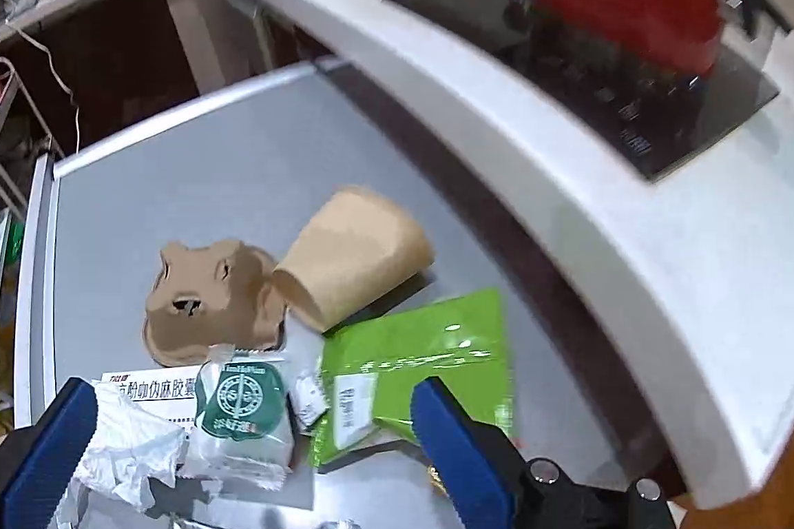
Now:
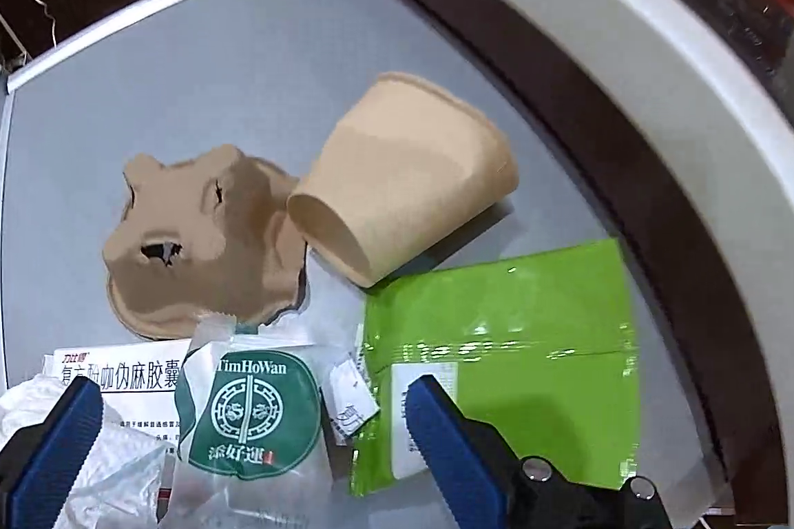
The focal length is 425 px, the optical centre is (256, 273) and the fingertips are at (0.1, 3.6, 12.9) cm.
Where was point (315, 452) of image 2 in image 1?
[281, 422]
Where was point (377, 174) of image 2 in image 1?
[332, 256]
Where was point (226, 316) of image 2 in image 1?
[228, 345]
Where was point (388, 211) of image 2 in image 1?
[335, 279]
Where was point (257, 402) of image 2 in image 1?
[246, 390]
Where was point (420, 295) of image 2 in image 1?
[358, 334]
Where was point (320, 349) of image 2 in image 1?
[289, 364]
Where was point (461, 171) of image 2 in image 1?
[387, 252]
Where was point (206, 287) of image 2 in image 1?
[215, 332]
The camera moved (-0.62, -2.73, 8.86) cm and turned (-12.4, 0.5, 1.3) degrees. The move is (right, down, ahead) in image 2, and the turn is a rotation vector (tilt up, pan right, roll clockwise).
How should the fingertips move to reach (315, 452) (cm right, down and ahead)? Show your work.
Same point in image 1: (281, 422)
Lens distortion: small
With the camera's turn undone = (281, 422) rotated by (12.4, -0.5, -1.3) degrees = (278, 324)
Shift in y = 324 − 452 = -128 px
Pixels from centre = 324 − 273 = 51 px
Depth = (focal length × move down − pixels from centre × move ahead) / shift = (425 × (-2.73) − 51 × 8.86) / (-128) = (-1160.25 − 451.86) / (-128) = -1612.11 / (-128) = 12.6 cm
Right of the camera ≈ 1.9 cm
Down from the camera ≈ 5.7 cm
From the fingertips = (right, down, depth) − fingertips = (1.9, 5.7, 12.6) − (0.1, 3.6, 12.9) = (1.8, 2.1, -0.3) cm
Between the fingers? no
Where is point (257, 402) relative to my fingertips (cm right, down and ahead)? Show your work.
Same point in image 1: (246, 390)
Lens distortion: small
With the camera's turn undone = (246, 390) rotated by (12.4, -0.5, -1.3) degrees = (244, 295)
Shift in y = 295 − 402 = -107 px
Pixels from centre = 295 − 273 = 22 px
Depth = (focal length × move down − pixels from centre × move ahead) / shift = (425 × (-2.73) − 22 × 8.86) / (-107) = (-1160.25 − 194.92) / (-107) = -1355.17 / (-107) = 12.7 cm
Right of the camera = (x − centre x) × depth / focal length = (257 − 256) × 12.7 / 425 = 0.0 cm
Down from the camera = (y − centre y) × depth / focal length = (402 − 273) × 12.7 / 425 = 3.9 cm
From the fingertips = (right, down, depth) − fingertips = (0.0, 3.9, 12.7) − (0.1, 3.6, 12.9) = (-0.1, 0.3, -0.2) cm
Between the fingers? yes
